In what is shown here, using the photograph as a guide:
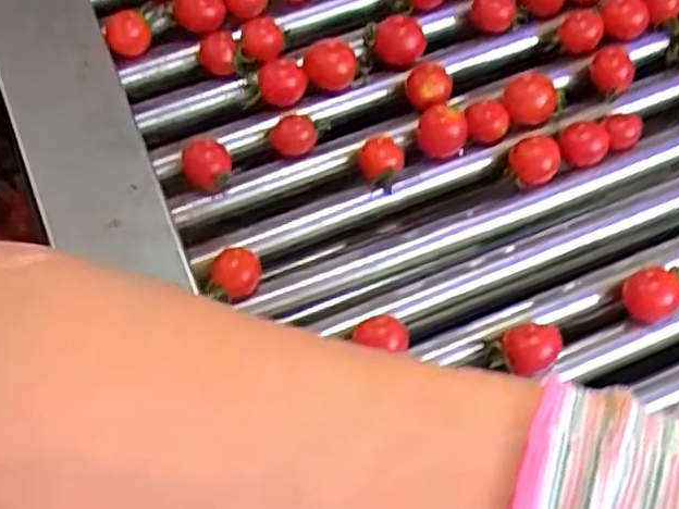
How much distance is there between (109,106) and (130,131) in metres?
0.017

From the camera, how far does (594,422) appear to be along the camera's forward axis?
0.641ft

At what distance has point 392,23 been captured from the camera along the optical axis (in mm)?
458

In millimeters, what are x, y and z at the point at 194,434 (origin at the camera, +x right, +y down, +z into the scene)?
(-37, 46, 195)

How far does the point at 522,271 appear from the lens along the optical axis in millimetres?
442

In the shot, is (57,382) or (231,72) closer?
(57,382)

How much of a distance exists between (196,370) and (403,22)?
319mm

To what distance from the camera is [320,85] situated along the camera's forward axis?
478mm

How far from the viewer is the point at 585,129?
1.489ft

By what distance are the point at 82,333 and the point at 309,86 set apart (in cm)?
29.9

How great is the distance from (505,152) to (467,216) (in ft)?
0.155

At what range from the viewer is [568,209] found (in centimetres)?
45.1

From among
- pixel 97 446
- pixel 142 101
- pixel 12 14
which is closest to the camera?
pixel 97 446

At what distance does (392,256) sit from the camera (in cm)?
43.4

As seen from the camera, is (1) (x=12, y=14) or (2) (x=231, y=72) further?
(2) (x=231, y=72)

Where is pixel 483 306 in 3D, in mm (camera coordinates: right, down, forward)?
(81, 29, 437)

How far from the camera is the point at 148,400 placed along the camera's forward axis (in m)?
0.198

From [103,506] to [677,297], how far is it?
1.082ft

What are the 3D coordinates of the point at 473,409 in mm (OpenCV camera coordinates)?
(34, 39, 198)

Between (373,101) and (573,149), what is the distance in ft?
0.397

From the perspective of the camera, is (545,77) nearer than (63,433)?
No

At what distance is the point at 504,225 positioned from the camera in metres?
0.443

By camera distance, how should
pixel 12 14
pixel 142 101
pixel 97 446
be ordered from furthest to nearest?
pixel 142 101 > pixel 12 14 > pixel 97 446
